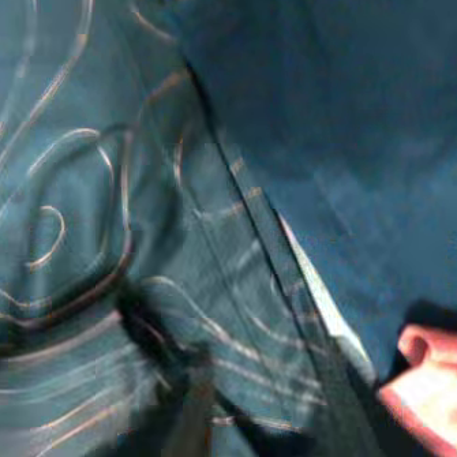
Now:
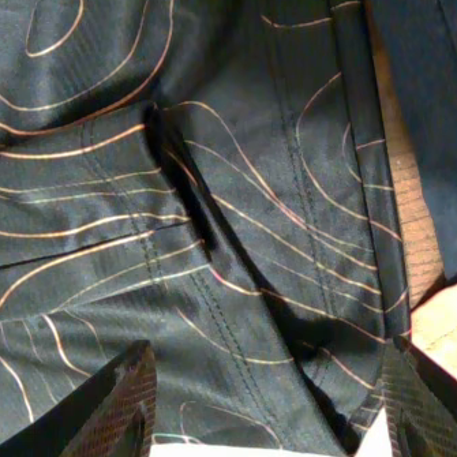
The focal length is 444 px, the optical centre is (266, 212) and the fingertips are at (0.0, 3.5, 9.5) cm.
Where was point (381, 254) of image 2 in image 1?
[322, 371]
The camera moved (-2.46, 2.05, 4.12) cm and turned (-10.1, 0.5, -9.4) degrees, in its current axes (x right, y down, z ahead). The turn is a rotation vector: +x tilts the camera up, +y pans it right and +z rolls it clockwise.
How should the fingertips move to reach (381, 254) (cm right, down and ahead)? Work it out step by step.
In image 1: (322, 371)
Lens distortion: small
With the camera's turn undone = (322, 371) rotated by (10.1, -0.5, 9.4) degrees = (296, 294)
Disparity in x = 296 − 381 = -85 px
Pixels from centre = 296 − 266 = 30 px
Depth = (focal length × move right − pixels from centre × move ahead) / disparity = (444 × (-2.46) − 30 × 4.12) / (-85) = (-1092.24 − 123.6) / (-85) = -1215.84 / (-85) = 14.3 cm
Right of the camera = (x − centre x) × depth / focal length = (381 − 266) × 14.3 / 444 = 3.7 cm
Down from the camera = (y − centre y) × depth / focal length = (254 − 212) × 14.3 / 444 = 1.4 cm
From the fingertips = (right, down, depth) − fingertips = (3.7, 1.4, 14.3) − (0.0, 3.5, 9.5) = (3.7, -2.1, 4.8) cm
Between the fingers? no
